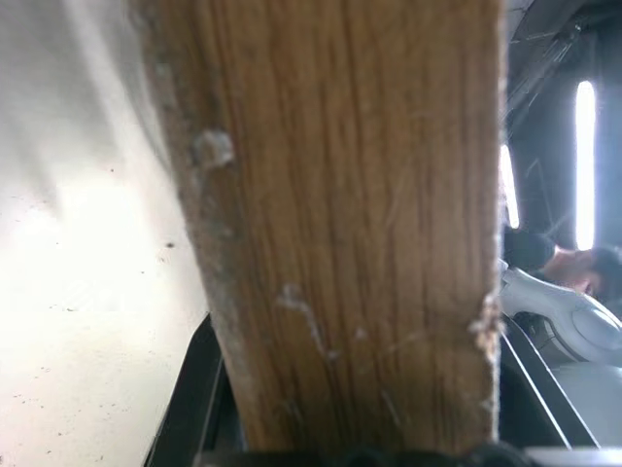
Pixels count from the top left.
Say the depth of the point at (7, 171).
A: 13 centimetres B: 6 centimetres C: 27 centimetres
A
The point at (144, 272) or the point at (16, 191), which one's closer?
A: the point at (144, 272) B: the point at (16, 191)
B
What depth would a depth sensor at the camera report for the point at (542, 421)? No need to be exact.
6 centimetres
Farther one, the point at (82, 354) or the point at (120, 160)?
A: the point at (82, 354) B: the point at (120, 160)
B
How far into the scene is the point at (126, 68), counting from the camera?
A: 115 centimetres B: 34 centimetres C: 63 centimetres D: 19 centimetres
D
